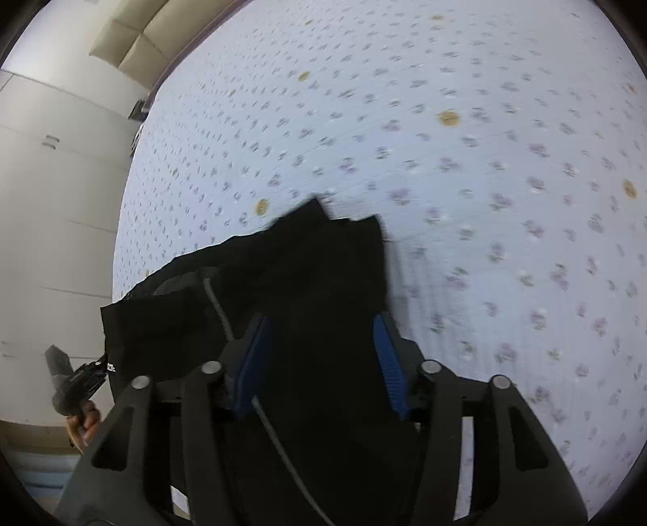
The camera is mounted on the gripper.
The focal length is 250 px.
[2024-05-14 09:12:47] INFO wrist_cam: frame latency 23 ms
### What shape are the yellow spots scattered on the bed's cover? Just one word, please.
Round

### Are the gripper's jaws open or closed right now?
The gripper is open.

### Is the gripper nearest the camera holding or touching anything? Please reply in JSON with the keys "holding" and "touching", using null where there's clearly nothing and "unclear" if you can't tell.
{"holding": null, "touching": "unclear"}

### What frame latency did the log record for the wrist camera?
The log recorded a frame latency of 23 ms.

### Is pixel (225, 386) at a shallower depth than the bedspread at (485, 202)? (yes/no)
Yes.

